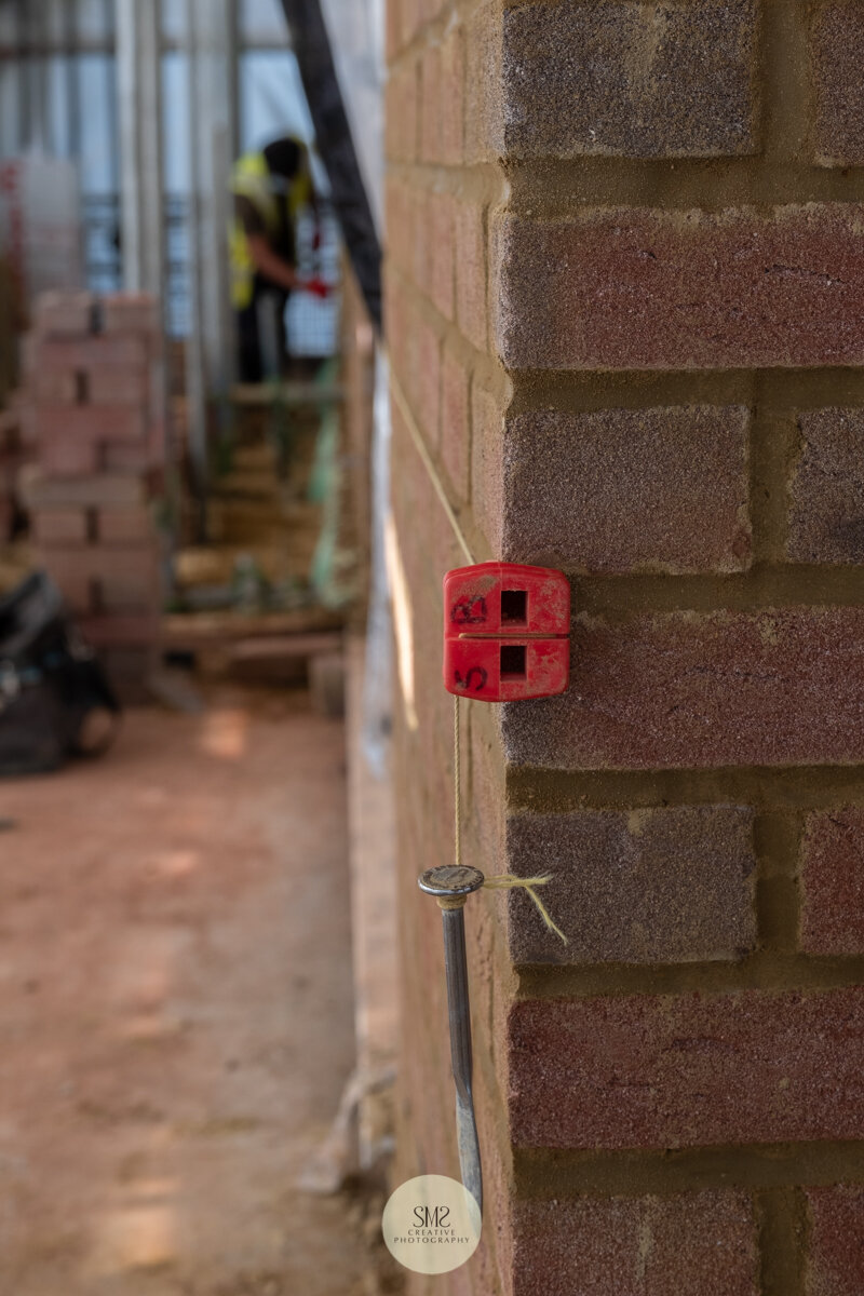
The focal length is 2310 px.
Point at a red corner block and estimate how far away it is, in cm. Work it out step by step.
Position in the image: (507, 631)
Endpoints: (504, 563), (508, 700)
Size in pixels = sqrt((508 - 504)^2 + (700 - 563)^2) = 137 px
True size ≈ 5.6 cm
Depth = focal length * true size / size in pixels = 2310 * 5.6 / 137 = 94.4 cm
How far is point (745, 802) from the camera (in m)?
0.97
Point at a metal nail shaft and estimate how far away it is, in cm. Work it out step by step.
Position in the image: (460, 1010)
Endpoints: (449, 867), (481, 1212)
Size in pixels = sqrt((481 - 449)^2 + (1212 - 867)^2) = 346 px
True size ≈ 15.1 cm
Depth = focal length * true size / size in pixels = 2310 * 15.1 / 346 = 100.8 cm
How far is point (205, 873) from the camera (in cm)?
322.3
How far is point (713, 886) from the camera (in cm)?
97.1
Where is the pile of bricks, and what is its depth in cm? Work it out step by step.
Position in the image: (99, 468)
Endpoints: (84, 293), (127, 698)
Size in pixels = sqrt((127 - 84)^2 + (698 - 293)^2) = 407 px
True size ≈ 75.8 cm
Depth = focal length * true size / size in pixels = 2310 * 75.8 / 407 = 430.2 cm
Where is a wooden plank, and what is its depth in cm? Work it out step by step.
Position in the image: (242, 626)
Endpoints: (163, 633), (342, 618)
Size in pixels = sqrt((342 - 163)^2 + (633 - 618)^2) = 180 px
True size ≈ 36.4 cm
Depth = focal length * true size / size in pixels = 2310 * 36.4 / 180 = 467.1 cm
